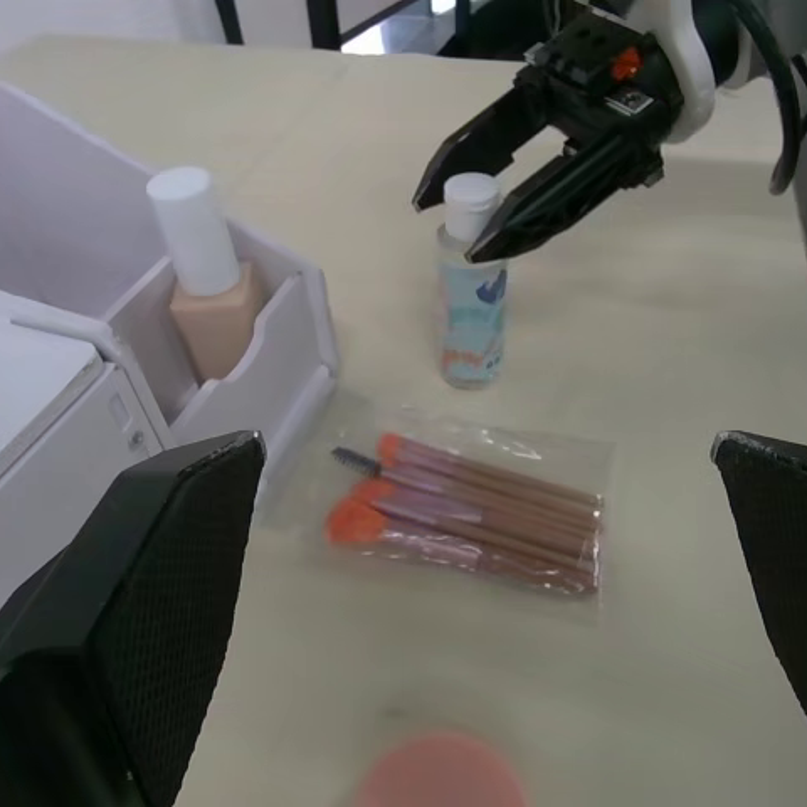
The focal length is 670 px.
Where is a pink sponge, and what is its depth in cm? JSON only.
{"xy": [441, 769], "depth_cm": 21.2}
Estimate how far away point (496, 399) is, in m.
0.33
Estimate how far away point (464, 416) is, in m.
0.33
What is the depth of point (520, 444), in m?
0.31
